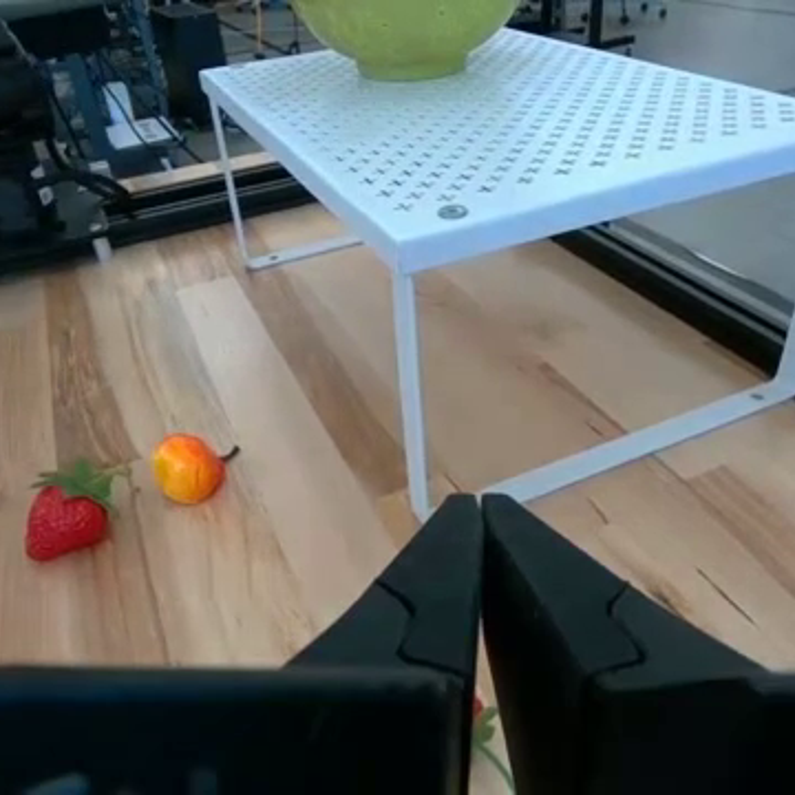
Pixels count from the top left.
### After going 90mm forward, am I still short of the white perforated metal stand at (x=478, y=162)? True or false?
True

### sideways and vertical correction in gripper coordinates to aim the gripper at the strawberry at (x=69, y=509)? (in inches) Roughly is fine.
6in left / 4in down

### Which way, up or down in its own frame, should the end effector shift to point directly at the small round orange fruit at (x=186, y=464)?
Down

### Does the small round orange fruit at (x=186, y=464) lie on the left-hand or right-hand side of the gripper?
Left

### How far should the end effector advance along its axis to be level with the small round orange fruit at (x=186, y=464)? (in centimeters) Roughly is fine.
Approx. 20cm

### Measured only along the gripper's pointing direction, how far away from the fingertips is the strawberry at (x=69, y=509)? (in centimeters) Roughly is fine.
Approx. 17cm

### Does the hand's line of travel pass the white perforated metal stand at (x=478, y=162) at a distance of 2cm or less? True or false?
False

